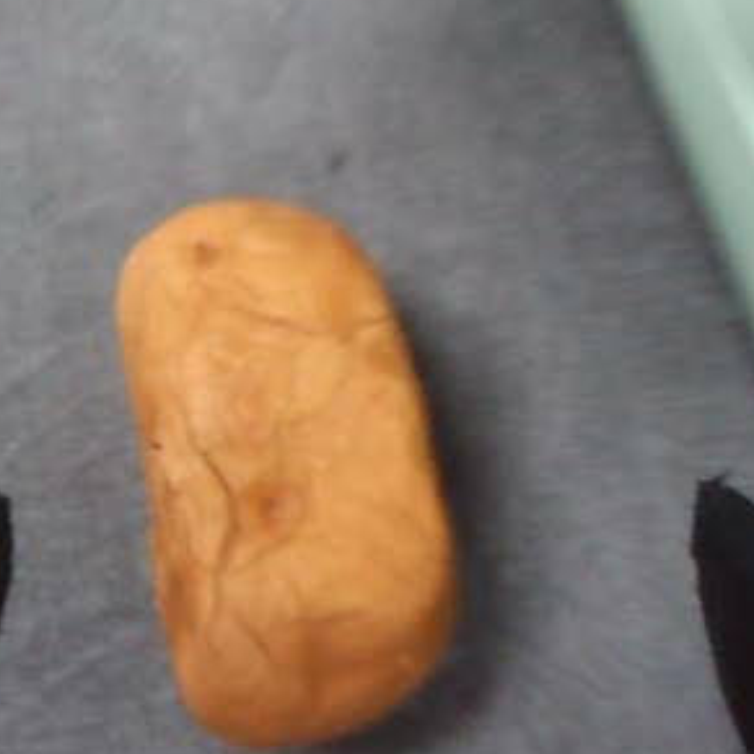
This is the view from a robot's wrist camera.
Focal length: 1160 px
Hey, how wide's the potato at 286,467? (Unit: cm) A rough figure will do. 5 centimeters
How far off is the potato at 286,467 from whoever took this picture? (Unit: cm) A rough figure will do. 18 centimeters
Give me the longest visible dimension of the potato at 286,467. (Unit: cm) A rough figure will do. 9 centimeters
